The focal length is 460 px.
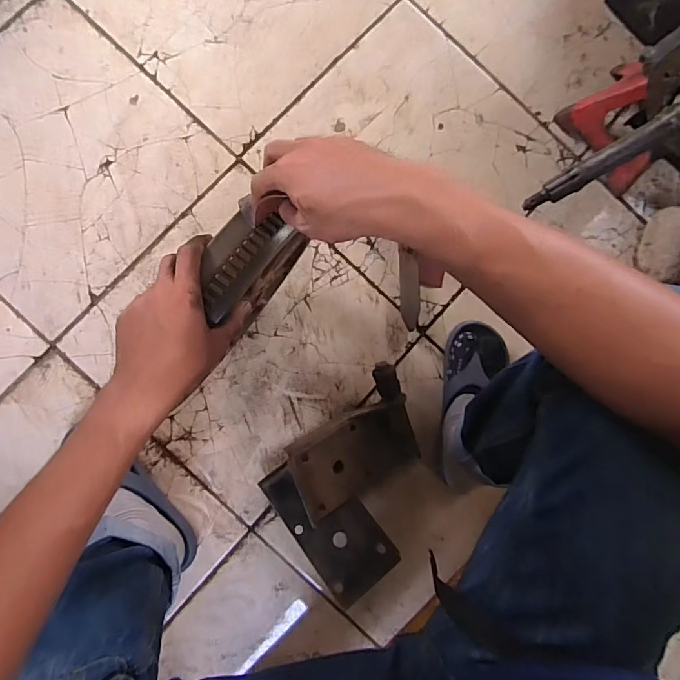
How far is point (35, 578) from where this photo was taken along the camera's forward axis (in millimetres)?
251

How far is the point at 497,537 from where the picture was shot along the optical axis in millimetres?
450

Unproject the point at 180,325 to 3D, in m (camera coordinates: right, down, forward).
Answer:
(-0.125, -0.012, 0.354)

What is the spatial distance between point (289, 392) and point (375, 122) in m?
0.466

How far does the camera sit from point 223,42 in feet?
2.391

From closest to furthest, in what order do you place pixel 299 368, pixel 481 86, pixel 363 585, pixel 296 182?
pixel 296 182 < pixel 363 585 < pixel 299 368 < pixel 481 86

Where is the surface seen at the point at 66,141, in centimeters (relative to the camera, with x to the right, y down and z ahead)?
(-43.1, -31.2, 69.0)

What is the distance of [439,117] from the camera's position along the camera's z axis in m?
0.777

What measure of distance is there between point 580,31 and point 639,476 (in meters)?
0.834

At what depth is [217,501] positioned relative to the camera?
0.688 m

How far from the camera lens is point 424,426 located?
2.443ft

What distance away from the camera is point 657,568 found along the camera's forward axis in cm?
33.9

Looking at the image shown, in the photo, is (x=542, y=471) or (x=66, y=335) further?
(x=66, y=335)

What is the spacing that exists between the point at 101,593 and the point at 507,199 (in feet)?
2.582

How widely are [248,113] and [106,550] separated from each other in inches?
25.47

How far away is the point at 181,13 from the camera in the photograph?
2.363ft

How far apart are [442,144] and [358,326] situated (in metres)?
0.337

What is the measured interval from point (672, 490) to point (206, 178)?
0.684 metres

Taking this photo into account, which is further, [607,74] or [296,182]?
[607,74]

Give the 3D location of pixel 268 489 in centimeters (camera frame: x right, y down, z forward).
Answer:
(-10.6, 21.8, 67.5)

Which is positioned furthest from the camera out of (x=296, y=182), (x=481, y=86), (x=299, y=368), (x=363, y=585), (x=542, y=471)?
(x=481, y=86)

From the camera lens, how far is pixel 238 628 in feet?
2.235

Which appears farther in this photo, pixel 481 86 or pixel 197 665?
pixel 481 86
